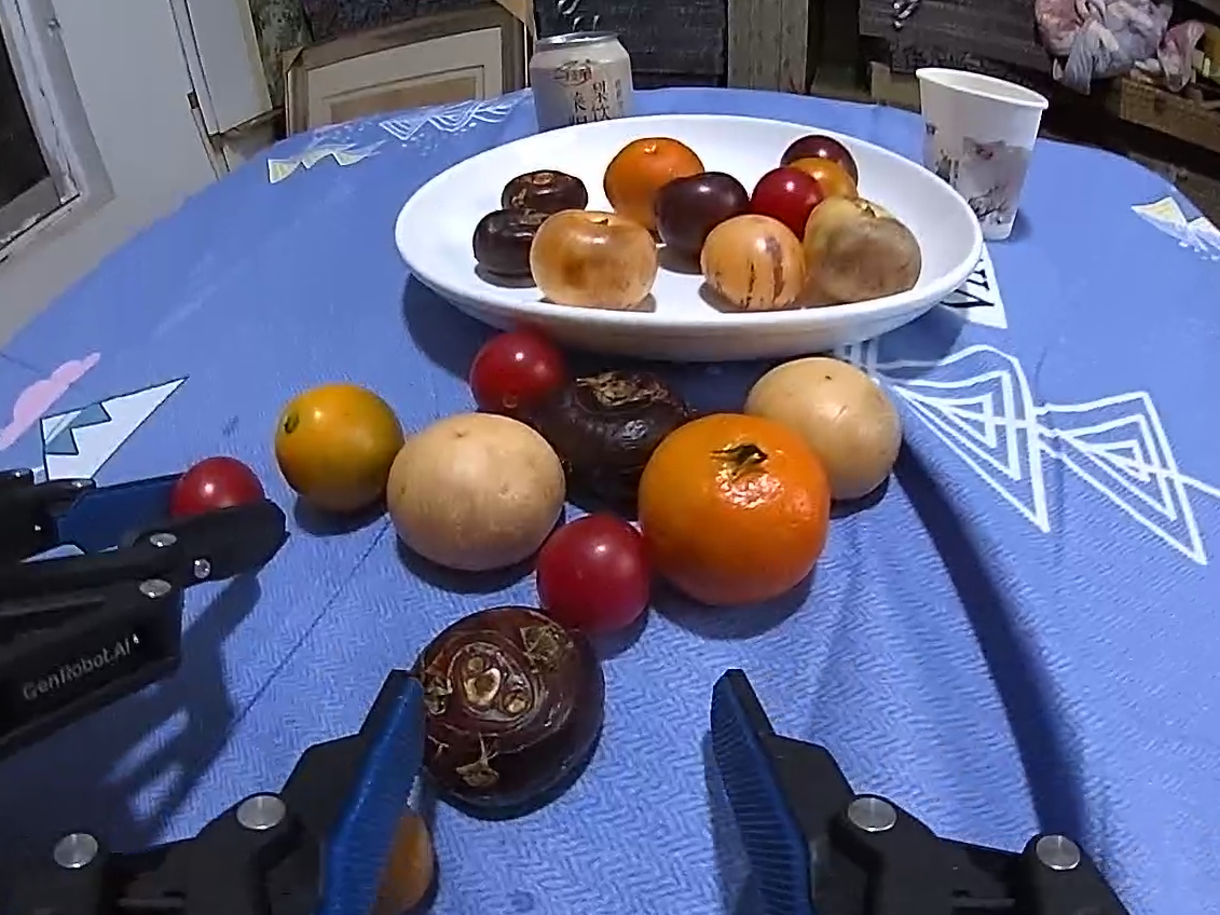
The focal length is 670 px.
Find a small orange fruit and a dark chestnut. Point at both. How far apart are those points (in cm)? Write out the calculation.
Small orange fruit: at (730, 494), depth ≈ 13.4 cm
Dark chestnut: at (509, 684), depth ≈ 12.5 cm
Difference across the image ≈ 5.8 cm
Depth difference = 13.4 - 12.5 = 0.9 cm
Distance = sqrt(difference across the image^2 + depth difference^2) = sqrt(5.8^2 + 0.9^2) = 5.9 cm
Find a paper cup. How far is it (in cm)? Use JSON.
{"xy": [983, 124], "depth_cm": 23.3}
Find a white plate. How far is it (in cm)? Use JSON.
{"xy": [683, 328], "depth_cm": 17.8}
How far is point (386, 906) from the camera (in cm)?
10.3
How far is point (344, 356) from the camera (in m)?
0.258
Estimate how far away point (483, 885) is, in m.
0.117
